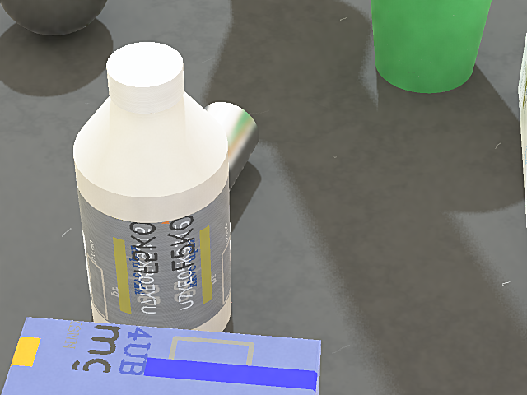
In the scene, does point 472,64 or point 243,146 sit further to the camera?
point 472,64

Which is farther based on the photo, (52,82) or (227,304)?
(52,82)

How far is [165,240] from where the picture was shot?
0.563 m

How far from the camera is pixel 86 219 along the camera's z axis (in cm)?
57.4

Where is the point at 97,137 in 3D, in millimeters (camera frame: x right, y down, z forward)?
(-67, -24, 554)

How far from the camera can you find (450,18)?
716 mm

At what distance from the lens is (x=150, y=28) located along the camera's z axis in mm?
802

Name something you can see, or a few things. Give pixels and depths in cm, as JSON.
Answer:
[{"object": "bottle", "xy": [155, 198], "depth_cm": 54.7}]

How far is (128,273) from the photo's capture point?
0.577 metres

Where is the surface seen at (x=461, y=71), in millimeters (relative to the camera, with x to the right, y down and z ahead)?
(108, -69, 751)

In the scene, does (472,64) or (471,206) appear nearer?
(471,206)

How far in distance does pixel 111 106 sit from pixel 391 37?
9.12 inches

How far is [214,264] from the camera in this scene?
0.589 metres

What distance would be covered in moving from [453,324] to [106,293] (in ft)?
0.516

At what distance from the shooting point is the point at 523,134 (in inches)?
28.18

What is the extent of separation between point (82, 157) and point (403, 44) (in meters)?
0.238

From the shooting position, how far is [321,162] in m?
0.711

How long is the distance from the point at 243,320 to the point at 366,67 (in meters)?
0.206
